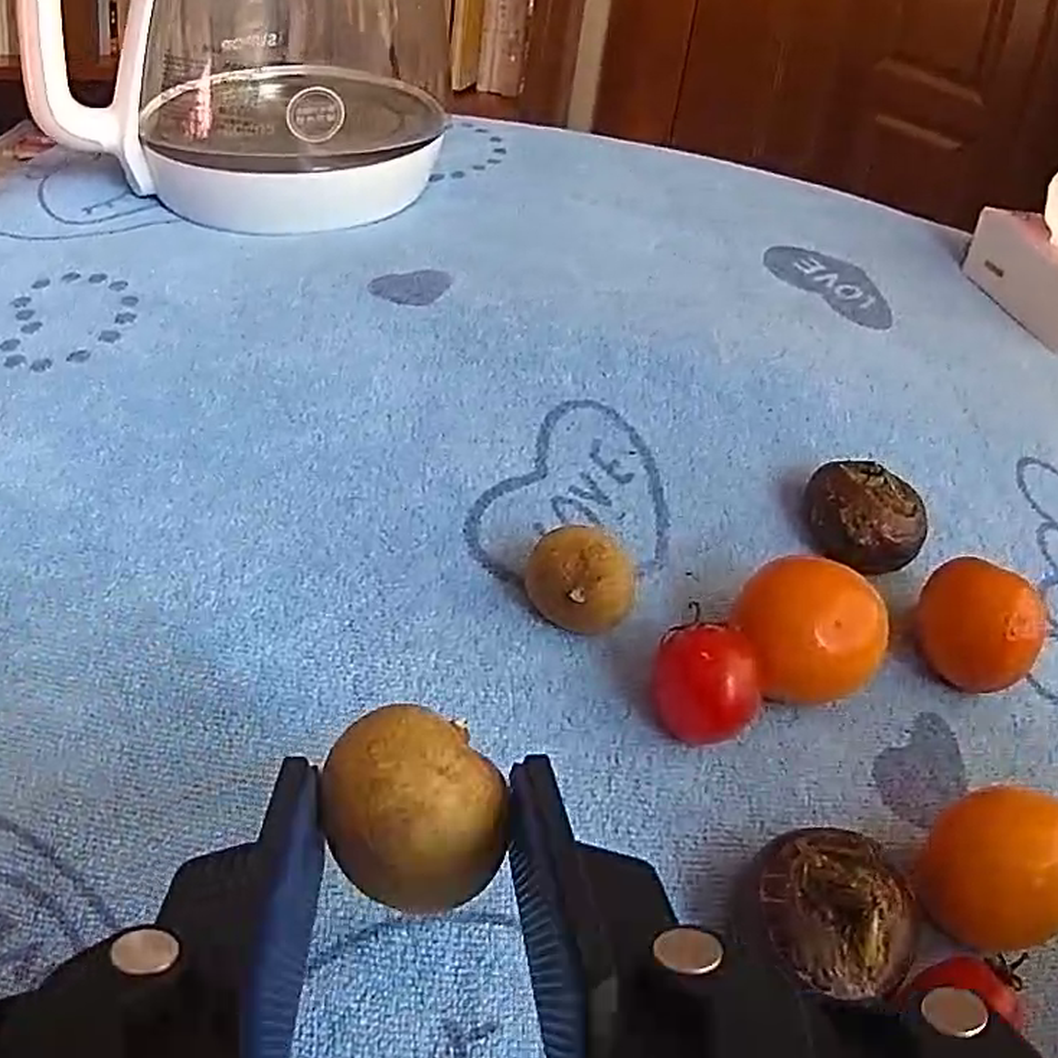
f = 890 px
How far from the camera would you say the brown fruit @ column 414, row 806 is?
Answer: About 107 mm
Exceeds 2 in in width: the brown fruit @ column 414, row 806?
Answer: No
